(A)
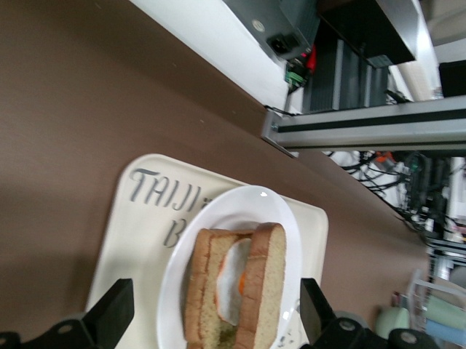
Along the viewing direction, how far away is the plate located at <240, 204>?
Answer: The distance from the camera to the plate located at <240, 204> is 12.9 inches.
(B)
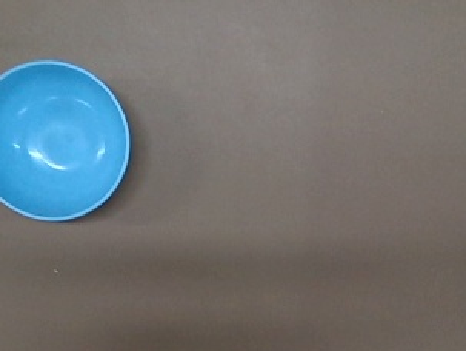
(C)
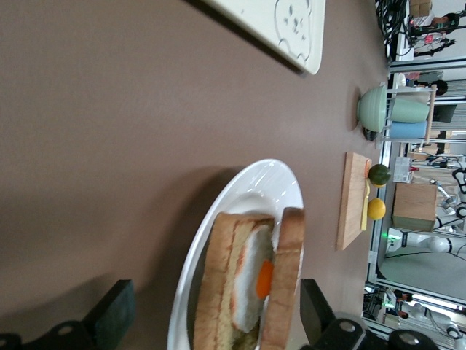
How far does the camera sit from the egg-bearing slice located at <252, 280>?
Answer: In camera coordinates, the egg-bearing slice located at <252, 280> has a depth of 8.8 inches.
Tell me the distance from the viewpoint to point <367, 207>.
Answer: Point <367, 207> is at a depth of 35.3 inches.
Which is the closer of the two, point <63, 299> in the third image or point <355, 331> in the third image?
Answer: Looking at point <63, 299> in the third image and point <355, 331> in the third image, what sits nearer the lens is point <355, 331> in the third image.
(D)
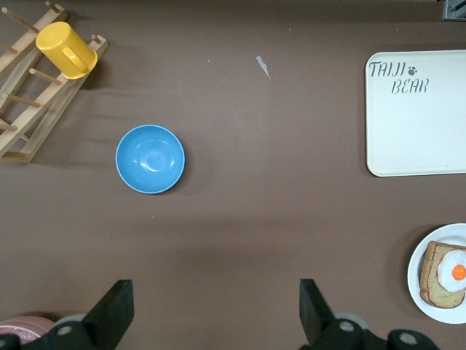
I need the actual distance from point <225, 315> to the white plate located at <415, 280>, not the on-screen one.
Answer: As the crow flies, point <225, 315> to the white plate located at <415, 280> is 16.5 inches.
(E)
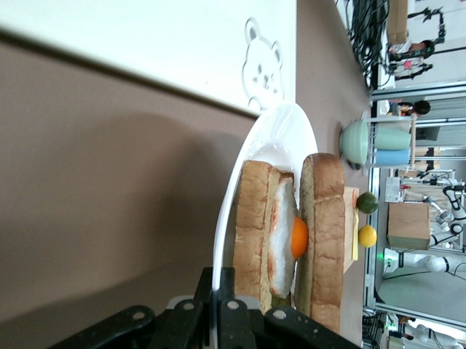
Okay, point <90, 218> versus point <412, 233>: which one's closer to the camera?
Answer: Between point <90, 218> and point <412, 233>, the one more in the foreground is point <90, 218>.
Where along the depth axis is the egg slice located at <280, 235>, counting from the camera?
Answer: From the lens, the egg slice located at <280, 235> is about 7.1 inches away.
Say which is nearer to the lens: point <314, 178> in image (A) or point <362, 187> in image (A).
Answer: Checking point <314, 178> in image (A) against point <362, 187> in image (A), the one with less depth is point <314, 178> in image (A).
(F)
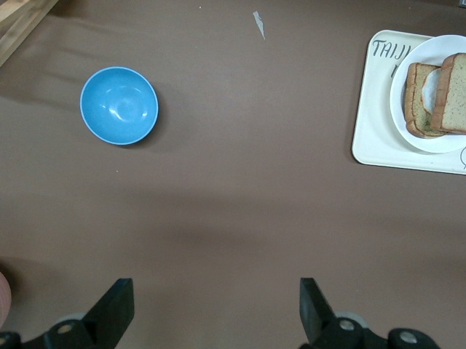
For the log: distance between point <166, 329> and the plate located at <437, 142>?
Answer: The straight-line distance between point <166, 329> and the plate located at <437, 142> is 27.8 inches.
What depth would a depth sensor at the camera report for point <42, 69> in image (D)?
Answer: The depth of point <42, 69> in image (D) is 22.9 inches.
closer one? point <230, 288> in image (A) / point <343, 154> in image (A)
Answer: Comparing point <230, 288> in image (A) with point <343, 154> in image (A), the nearer to the camera is point <230, 288> in image (A).
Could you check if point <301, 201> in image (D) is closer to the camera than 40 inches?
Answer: yes
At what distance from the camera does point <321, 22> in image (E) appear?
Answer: The depth of point <321, 22> in image (E) is 22.0 inches.
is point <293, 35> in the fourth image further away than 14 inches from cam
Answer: yes
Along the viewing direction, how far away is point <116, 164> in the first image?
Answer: The camera is separated from point <116, 164> in the first image by 9.5 inches.
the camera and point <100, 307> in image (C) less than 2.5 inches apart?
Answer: no
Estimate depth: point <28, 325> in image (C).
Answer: The estimated depth of point <28, 325> in image (C) from the camera is 5.0 inches.
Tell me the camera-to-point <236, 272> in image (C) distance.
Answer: The range from the camera to point <236, 272> in image (C) is 8.0 inches.
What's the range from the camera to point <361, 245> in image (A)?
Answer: From where the picture was taken, point <361, 245> in image (A) is about 25.2 inches away.
